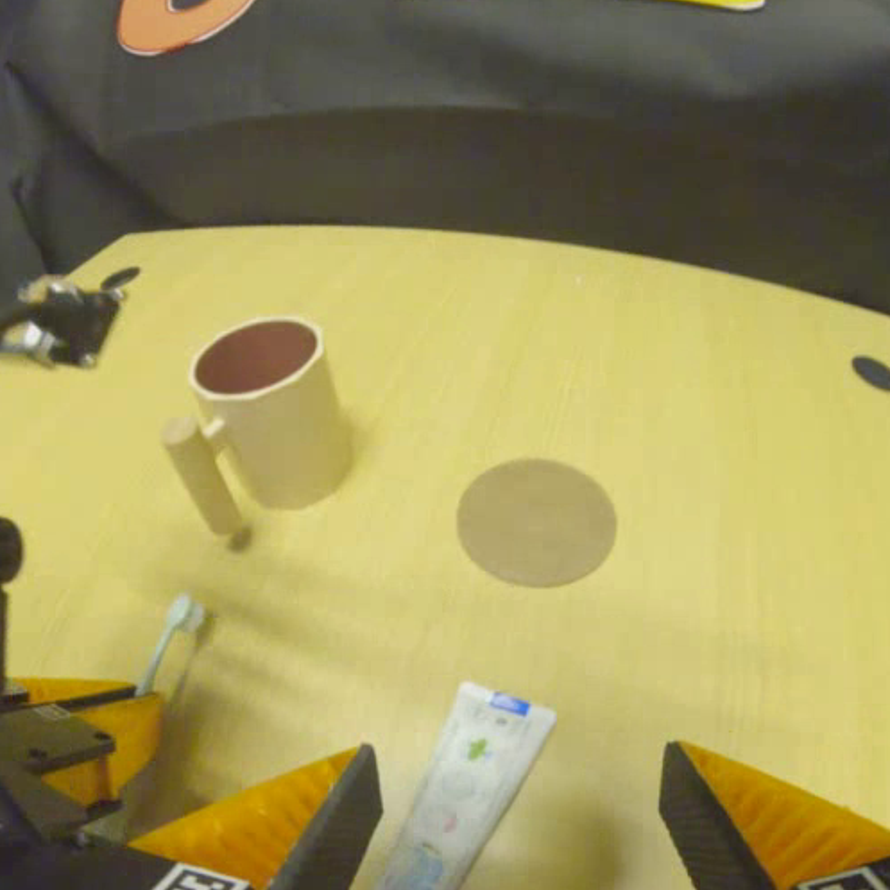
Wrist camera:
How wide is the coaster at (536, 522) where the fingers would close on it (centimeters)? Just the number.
9.1
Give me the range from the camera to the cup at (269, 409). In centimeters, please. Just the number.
25.7
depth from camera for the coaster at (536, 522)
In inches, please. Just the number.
12.9
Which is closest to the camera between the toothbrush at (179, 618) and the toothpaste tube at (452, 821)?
toothpaste tube
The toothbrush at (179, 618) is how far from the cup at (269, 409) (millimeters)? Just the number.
130
